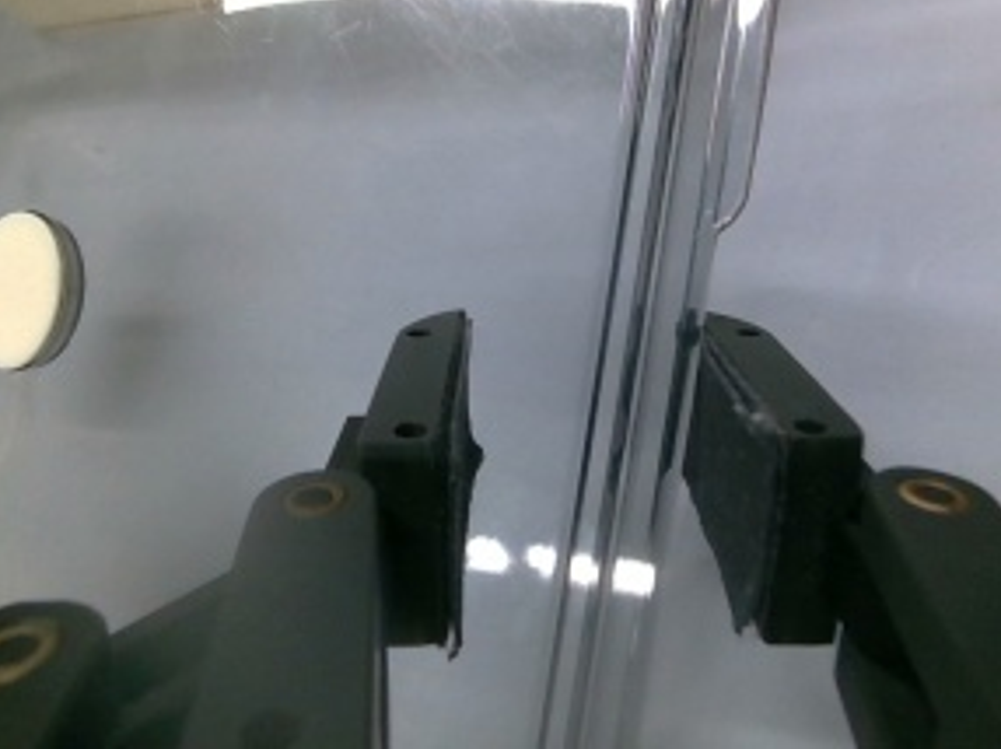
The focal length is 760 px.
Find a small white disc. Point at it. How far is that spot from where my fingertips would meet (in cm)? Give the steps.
Where the fingertips would meet: at (570, 372), depth ~ 11.2 cm
Small white disc: at (22, 285), depth ~ 16.4 cm
Forward = object depth - fingertip depth = 16.4 - 11.2 = 5.2 cm
Right of the fingertips ~ -11.5 cm
Down from the fingertips ~ -1.6 cm
Straight-line distance = sqrt(forward**2 + right**2 + down**2) = sqrt(5.2**2 + (-11.5)**2 + (-1.6)**2) = 12.7 cm
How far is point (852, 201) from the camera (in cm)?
13.2
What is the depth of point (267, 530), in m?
0.07
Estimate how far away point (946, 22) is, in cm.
13.5
